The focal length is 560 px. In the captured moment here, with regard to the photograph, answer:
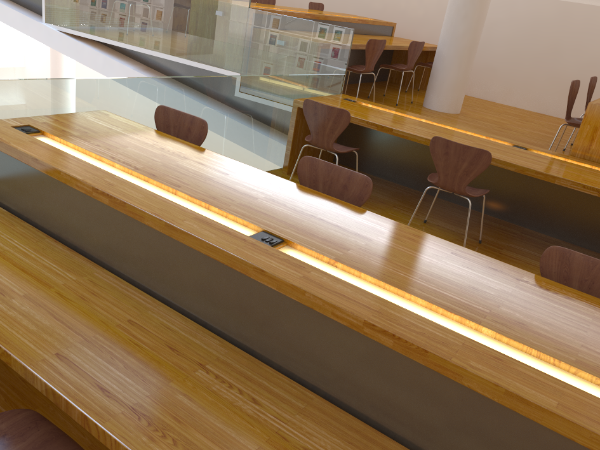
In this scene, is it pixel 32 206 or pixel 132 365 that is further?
pixel 32 206

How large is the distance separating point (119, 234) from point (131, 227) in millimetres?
86

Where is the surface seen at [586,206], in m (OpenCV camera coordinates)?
(2.03, -0.13, 4.03)

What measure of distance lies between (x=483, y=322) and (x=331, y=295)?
0.44m

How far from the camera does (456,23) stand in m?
5.97

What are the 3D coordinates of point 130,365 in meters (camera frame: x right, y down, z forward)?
(-0.51, 0.42, 1.67)

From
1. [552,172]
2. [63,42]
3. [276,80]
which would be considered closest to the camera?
[552,172]

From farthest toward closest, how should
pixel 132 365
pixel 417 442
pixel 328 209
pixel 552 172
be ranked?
pixel 552 172
pixel 328 209
pixel 132 365
pixel 417 442

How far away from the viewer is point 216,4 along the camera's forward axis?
17.5 ft

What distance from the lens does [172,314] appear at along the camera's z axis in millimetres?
1951

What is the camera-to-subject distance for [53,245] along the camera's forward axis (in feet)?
7.41

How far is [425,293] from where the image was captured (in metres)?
1.73

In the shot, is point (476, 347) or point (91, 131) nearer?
point (476, 347)

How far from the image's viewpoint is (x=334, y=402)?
1683 mm

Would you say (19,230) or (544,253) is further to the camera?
(19,230)

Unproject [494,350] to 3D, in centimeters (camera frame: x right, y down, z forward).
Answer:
(51, 33, 150)

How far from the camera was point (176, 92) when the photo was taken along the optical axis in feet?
11.5

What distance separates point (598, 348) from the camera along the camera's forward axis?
1.60 metres

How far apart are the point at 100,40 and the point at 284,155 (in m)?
3.00

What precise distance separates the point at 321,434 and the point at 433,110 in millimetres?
5302

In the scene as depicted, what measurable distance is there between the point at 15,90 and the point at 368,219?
185 centimetres

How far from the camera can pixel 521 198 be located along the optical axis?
4.27 metres

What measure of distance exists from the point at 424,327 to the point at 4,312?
1.32 metres
